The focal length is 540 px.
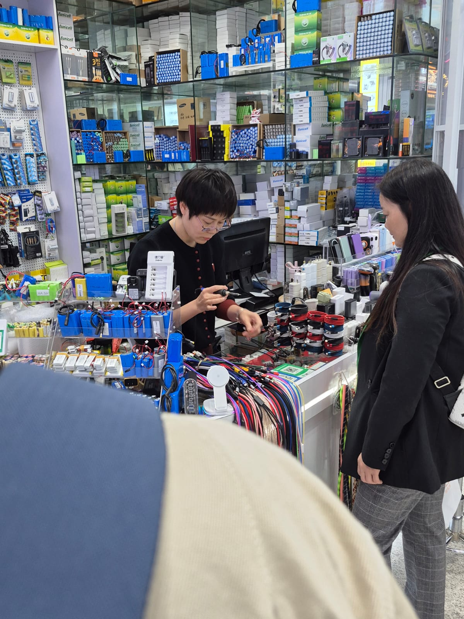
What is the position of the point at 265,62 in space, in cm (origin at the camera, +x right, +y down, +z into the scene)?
(32, -230, 502)

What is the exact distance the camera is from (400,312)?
1.64 meters

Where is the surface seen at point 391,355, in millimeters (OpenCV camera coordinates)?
(494, 142, 1670)

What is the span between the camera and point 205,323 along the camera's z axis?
266 cm

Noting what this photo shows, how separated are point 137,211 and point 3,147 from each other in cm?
164

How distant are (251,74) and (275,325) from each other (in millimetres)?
3545

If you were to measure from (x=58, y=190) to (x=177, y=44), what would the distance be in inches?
86.5

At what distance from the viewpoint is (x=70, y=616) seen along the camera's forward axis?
0.33 metres

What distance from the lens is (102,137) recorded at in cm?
533

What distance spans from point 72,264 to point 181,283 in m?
2.54

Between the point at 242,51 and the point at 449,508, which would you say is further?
the point at 242,51

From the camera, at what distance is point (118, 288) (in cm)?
207

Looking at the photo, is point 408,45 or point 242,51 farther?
point 242,51

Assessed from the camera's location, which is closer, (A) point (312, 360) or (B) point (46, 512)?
(B) point (46, 512)

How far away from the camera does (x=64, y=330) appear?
199 cm

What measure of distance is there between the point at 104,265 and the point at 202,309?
11.3 ft

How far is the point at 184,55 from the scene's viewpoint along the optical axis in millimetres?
5648

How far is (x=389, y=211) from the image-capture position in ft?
5.91

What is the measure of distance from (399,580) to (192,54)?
202 inches

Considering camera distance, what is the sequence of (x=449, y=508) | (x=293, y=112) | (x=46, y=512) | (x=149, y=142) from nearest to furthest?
(x=46, y=512) < (x=449, y=508) < (x=293, y=112) < (x=149, y=142)

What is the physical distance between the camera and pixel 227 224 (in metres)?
3.22

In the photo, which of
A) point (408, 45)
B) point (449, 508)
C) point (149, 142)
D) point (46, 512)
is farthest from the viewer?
point (149, 142)

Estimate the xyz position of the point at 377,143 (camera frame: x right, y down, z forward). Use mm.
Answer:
(1181, -1351, 4375)
